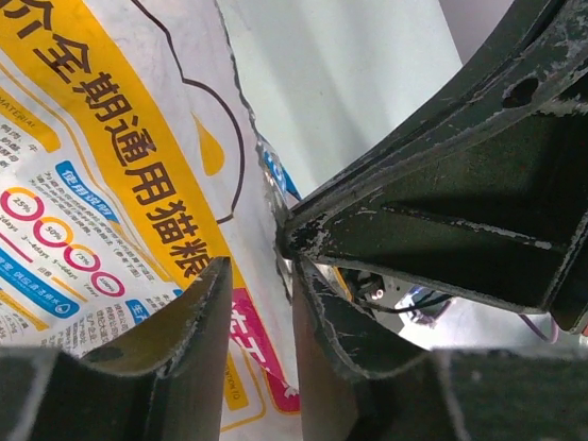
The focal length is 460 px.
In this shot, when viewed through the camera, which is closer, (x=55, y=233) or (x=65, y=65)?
(x=65, y=65)

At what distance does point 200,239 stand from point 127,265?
57 mm

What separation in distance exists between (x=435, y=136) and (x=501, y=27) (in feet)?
0.130

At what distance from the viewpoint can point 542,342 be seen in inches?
31.40

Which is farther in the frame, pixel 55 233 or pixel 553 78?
pixel 55 233

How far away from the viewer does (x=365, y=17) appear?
1.822 ft

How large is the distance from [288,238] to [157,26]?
7.8 cm

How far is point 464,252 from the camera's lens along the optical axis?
14.7 cm

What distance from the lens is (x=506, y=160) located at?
0.428 ft

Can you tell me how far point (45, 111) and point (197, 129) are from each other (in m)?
0.060

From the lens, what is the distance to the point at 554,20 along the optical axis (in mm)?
114

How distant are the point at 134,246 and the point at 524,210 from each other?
5.87 inches

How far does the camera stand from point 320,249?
0.489 ft

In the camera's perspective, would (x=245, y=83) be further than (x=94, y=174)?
Yes

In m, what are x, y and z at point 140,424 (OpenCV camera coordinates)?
(-0.018, 0.024, 0.052)

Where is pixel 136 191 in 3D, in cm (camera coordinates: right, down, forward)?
(-6.0, -1.1, 17.0)

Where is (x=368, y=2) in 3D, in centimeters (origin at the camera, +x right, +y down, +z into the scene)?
(9.0, -26.7, 55.9)

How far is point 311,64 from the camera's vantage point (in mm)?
501

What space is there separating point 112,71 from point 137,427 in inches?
4.90

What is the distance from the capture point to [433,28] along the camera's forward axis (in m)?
0.639

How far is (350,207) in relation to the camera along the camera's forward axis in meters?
0.140

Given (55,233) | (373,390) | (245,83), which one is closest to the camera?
(373,390)

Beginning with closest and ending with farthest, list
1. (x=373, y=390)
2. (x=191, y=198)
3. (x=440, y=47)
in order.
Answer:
1. (x=373, y=390)
2. (x=191, y=198)
3. (x=440, y=47)
